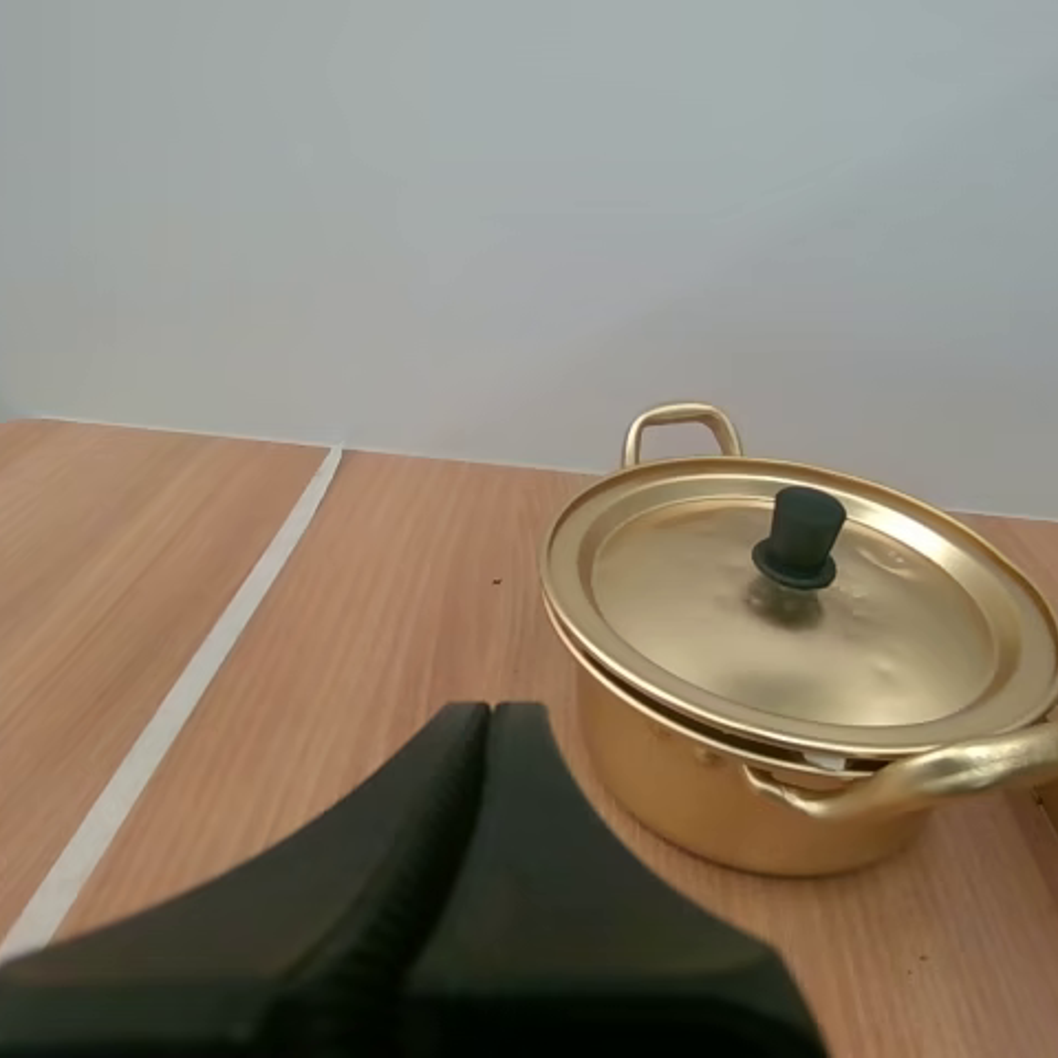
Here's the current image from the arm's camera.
Please tell me how long the black knob is. I need it in cm. Roughly is fine. Tell me briefly.
Answer:
I'd guess 3 cm.
Could you tell me whether the black knob would fit into a gap 0.9 cm wide? Yes or no?
Answer:
No.
Determine the physical width of the pot. I need it in cm. Roughly is fine. Tell me briefly.
Answer:
Close to 16 cm.
Kindly provide the distance between the pot seen at <814, 662> and the black knob seen at <807, 516>. I need it in cm. Roughly is fine. Tell me briefly.
Answer:
I'd say 5 cm.
